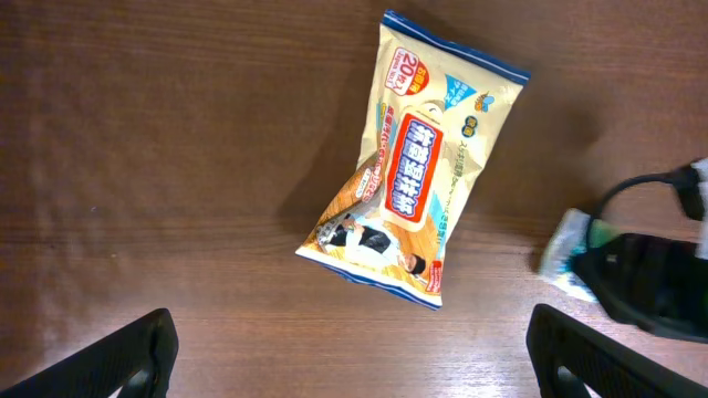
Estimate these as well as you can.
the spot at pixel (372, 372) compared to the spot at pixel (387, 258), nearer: The spot at pixel (387, 258).
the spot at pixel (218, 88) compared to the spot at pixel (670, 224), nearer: The spot at pixel (218, 88).
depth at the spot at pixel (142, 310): 0.325m.
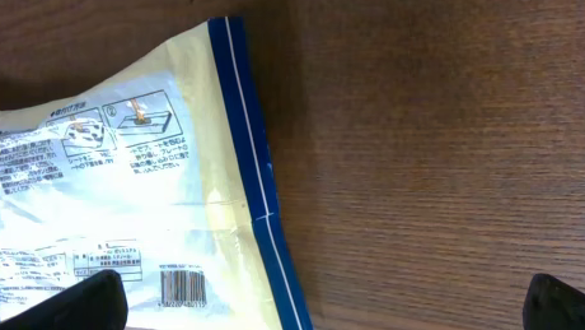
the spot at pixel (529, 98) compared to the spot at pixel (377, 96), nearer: The spot at pixel (529, 98).
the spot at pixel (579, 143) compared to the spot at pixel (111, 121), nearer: The spot at pixel (579, 143).
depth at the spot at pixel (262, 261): 0.171m.
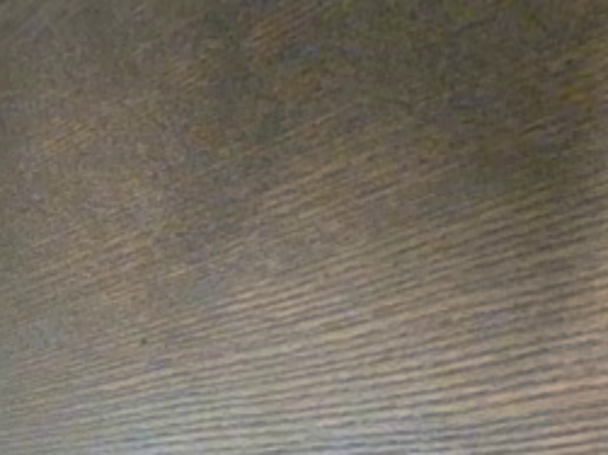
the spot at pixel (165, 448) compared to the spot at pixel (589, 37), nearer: The spot at pixel (589, 37).
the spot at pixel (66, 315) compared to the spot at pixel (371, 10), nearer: The spot at pixel (371, 10).
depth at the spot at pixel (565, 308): 0.157m.
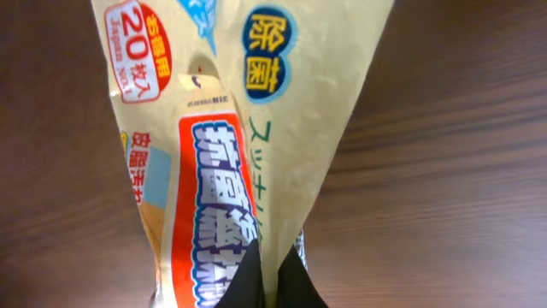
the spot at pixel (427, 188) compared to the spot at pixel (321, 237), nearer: The spot at pixel (427, 188).
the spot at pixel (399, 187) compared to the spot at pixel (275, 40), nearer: The spot at pixel (275, 40).
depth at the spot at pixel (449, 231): 0.136m.
